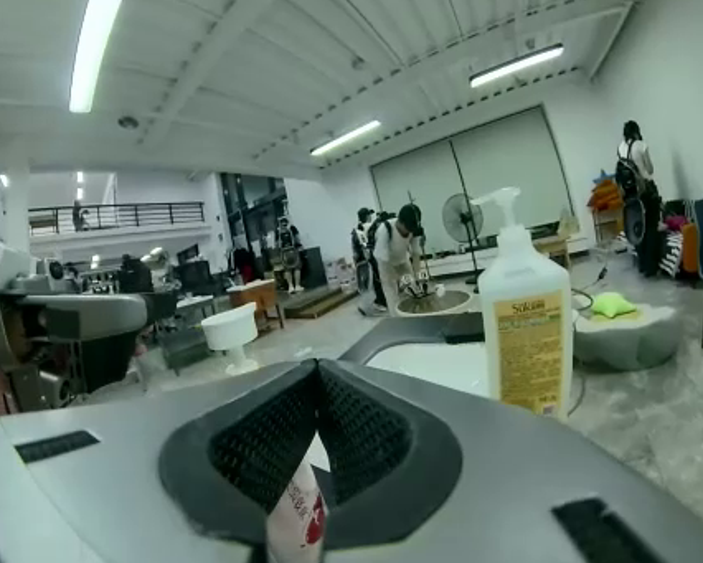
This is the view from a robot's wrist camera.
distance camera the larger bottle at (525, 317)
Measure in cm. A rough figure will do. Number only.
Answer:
24
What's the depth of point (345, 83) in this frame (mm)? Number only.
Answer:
2484
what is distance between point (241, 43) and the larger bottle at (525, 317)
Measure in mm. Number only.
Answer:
2660
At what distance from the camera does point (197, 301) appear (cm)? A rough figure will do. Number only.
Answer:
286
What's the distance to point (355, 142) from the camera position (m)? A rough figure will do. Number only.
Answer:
4.50
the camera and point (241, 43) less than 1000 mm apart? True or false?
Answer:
false
